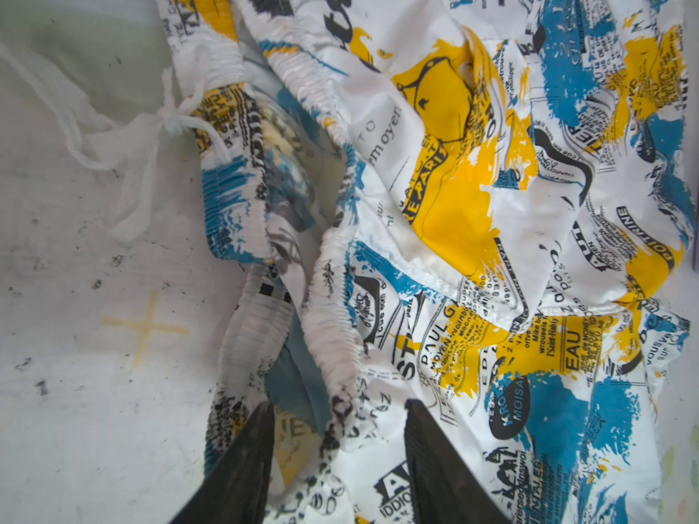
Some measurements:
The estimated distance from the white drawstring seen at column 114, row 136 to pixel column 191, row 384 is 4 in.
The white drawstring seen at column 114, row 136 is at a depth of 5 in.
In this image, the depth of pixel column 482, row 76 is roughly 6 in.
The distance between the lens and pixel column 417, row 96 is 5 in.
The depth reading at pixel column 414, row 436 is 3 in.
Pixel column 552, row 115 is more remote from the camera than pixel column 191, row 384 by 4 in.
